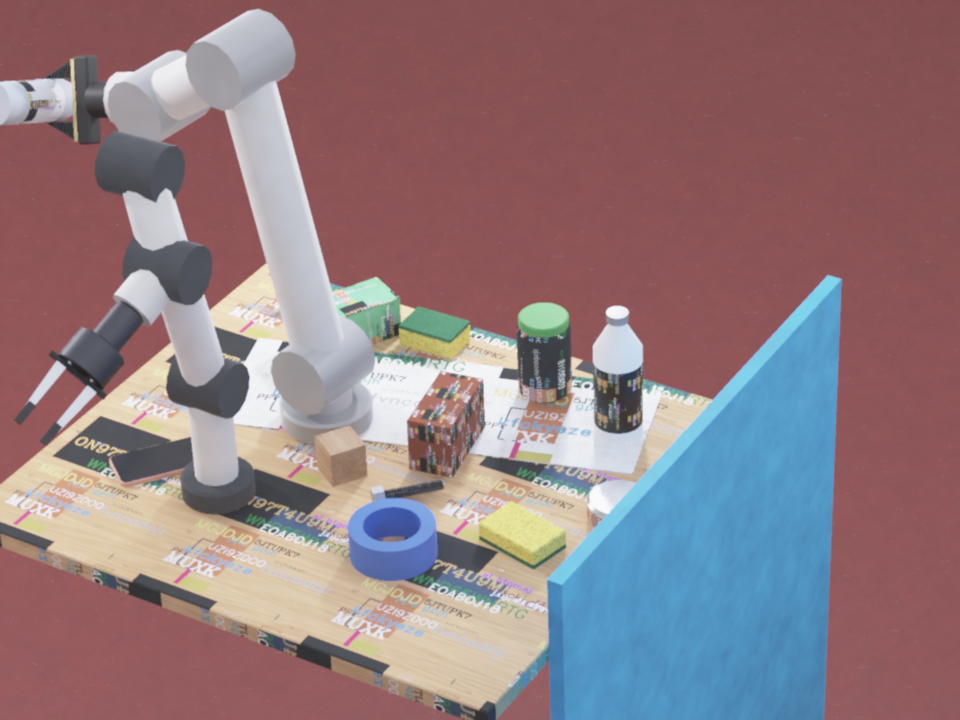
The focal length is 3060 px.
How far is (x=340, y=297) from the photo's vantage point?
4.411 metres

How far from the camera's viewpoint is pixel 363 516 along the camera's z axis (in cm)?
400.4

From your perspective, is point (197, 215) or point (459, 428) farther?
point (197, 215)

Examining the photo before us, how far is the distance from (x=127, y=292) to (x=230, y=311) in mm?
797

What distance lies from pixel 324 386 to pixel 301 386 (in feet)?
0.145

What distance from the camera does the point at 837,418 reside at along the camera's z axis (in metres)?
5.623

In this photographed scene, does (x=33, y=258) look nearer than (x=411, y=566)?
No

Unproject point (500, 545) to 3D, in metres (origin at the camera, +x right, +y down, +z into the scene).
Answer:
(0.027, 0.242, 4.004)

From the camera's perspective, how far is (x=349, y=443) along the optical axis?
4134 mm

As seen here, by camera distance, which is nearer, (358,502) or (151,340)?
(358,502)

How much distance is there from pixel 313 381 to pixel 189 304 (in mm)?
445

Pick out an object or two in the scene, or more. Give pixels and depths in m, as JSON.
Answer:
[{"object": "block", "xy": [341, 456], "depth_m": 4.122}]

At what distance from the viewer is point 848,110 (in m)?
6.569

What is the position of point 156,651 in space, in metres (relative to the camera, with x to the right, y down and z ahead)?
(-0.542, 0.488, 5.128)

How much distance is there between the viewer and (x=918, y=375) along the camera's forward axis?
5730 mm

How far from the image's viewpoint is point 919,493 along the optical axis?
542.5cm

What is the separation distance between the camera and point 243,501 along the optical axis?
4.101 meters

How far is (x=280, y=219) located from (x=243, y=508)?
391 millimetres
